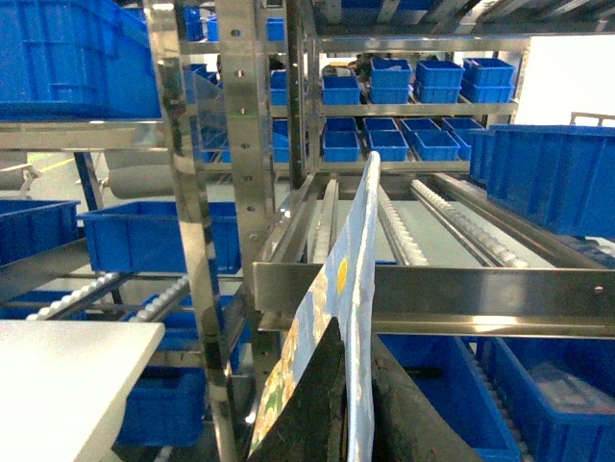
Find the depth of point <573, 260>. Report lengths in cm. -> 60.1 cm
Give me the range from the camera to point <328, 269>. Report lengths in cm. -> 13.6 cm
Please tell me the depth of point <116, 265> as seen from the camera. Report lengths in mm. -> 1078 mm
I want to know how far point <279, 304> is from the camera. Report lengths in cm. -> 54.4 cm
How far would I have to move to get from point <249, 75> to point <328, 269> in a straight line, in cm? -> 46.4 cm
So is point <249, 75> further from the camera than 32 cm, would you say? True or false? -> true
